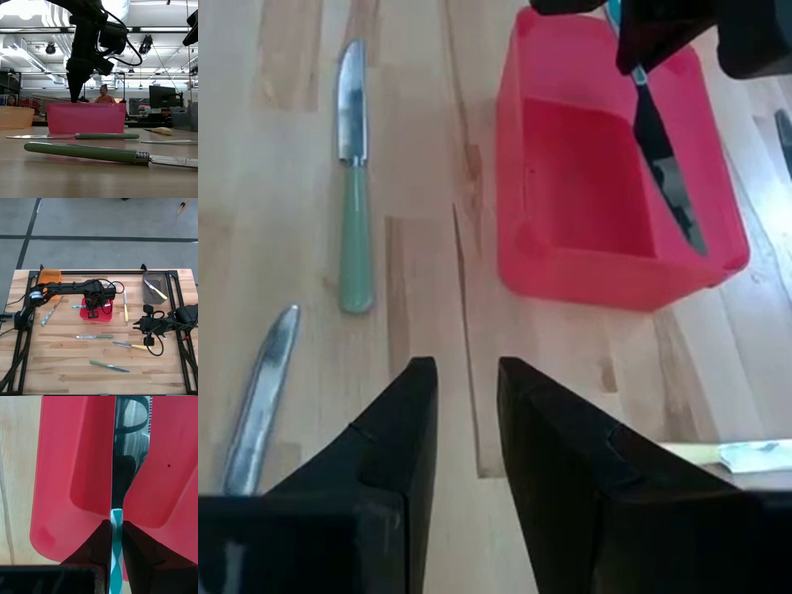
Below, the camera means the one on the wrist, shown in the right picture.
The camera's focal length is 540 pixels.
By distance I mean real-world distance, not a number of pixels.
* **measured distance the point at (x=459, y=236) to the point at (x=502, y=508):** 15.8 cm
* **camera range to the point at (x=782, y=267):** 39.8 cm
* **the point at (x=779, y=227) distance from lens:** 41.7 cm
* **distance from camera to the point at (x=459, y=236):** 33.3 cm
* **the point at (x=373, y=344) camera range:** 28.6 cm
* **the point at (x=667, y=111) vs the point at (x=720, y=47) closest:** the point at (x=720, y=47)
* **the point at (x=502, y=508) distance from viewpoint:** 26.8 cm
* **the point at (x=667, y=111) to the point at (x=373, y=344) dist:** 26.8 cm
